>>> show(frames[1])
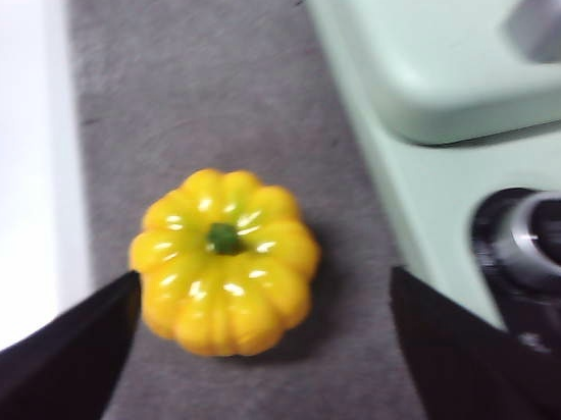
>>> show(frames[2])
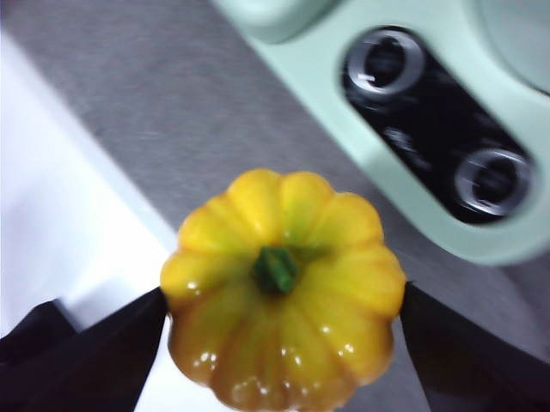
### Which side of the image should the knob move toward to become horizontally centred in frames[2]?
Left.

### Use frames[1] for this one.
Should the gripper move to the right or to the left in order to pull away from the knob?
Left.

